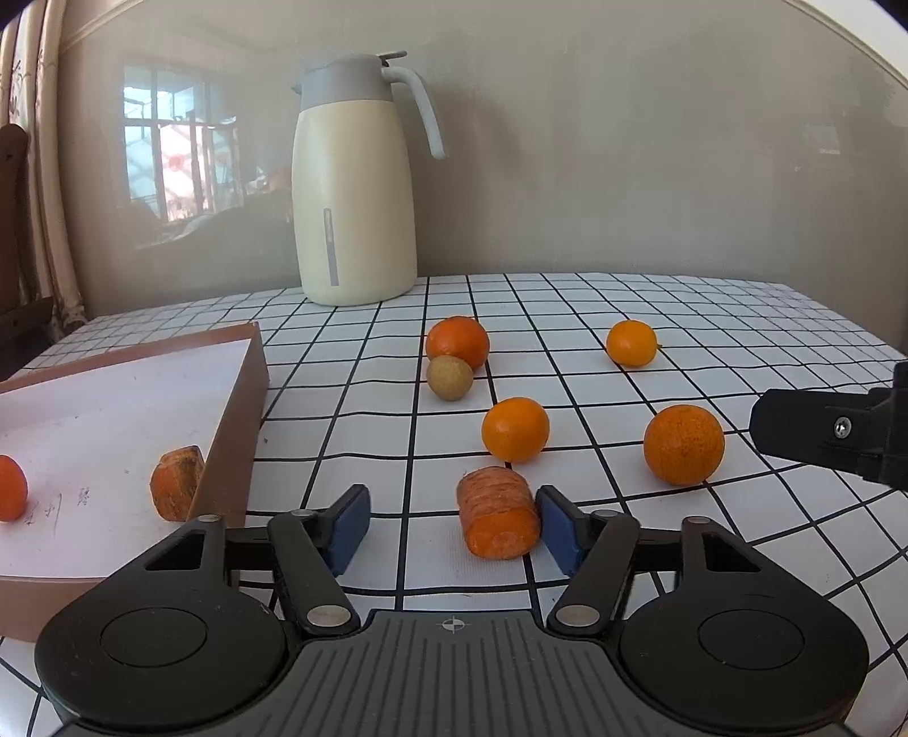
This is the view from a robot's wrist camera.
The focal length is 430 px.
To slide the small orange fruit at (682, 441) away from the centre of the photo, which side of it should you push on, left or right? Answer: Left.
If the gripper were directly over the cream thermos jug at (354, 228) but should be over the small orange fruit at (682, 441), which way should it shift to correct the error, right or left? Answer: Right.
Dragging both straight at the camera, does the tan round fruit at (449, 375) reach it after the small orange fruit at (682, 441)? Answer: Yes.
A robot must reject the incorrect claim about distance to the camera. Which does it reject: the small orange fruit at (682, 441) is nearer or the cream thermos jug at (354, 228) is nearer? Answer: The cream thermos jug is nearer.
